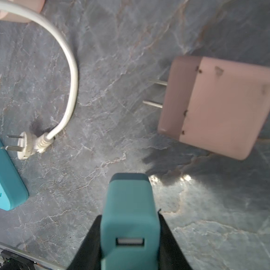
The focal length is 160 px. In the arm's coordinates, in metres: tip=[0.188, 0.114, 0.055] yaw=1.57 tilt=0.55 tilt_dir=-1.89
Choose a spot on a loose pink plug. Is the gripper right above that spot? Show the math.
Loose pink plug: at (219, 106)
Going straight down, the gripper lands at: (155, 185)
Error right in the picture: about 0.037 m
Error up in the picture: about 0.067 m
Picture right, in the arm's axes = (cos(yaw), sin(yaw)) = (cos(1.57), sin(1.57)) = (0.001, 1.000)
Picture up, in the arm's axes = (-sin(yaw), cos(yaw)) = (-1.000, 0.001)
Move = error right * picture right + error up * picture up = 0.037 * (0.001, 1.000) + 0.067 * (-1.000, 0.001) = (-0.067, 0.037) m
Target = tip + move = (0.188, 0.114) + (-0.067, 0.037) = (0.121, 0.151) m
Length of the move = sqrt((-0.067)^2 + 0.037^2) = 0.077 m
Lined up (within 0.02 m)? 0.077 >= 0.02, so no
